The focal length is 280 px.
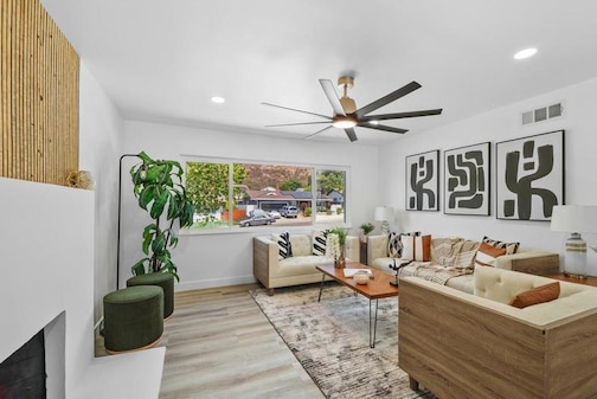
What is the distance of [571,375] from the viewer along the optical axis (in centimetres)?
119

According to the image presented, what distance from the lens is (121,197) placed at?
148 inches

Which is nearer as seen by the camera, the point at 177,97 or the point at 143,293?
the point at 143,293

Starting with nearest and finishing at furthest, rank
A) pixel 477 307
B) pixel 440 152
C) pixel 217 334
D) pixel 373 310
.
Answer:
pixel 477 307, pixel 217 334, pixel 373 310, pixel 440 152

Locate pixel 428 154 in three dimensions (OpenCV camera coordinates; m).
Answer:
(2.15, -0.73, 4.56)

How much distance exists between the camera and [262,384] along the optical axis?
202 centimetres

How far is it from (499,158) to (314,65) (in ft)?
8.86

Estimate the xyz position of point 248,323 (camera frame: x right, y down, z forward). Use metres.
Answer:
(-0.55, 1.38, 3.02)

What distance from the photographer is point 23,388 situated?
1.33 metres

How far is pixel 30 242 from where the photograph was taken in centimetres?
122

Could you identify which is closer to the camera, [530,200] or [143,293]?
[143,293]

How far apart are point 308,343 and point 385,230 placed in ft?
10.7

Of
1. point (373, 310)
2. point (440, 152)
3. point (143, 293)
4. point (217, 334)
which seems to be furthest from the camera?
point (440, 152)

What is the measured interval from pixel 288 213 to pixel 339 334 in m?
2.66

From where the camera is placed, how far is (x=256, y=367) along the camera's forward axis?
2219 millimetres

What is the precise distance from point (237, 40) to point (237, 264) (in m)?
3.35

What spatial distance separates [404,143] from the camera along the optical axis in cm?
511

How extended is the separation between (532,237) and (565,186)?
65 cm

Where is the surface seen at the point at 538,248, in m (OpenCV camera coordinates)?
(2.76, 0.57, 3.11)

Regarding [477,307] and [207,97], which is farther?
[207,97]

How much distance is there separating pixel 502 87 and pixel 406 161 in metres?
2.15

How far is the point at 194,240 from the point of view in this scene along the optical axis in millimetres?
4310

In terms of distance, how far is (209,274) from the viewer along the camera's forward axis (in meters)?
4.36
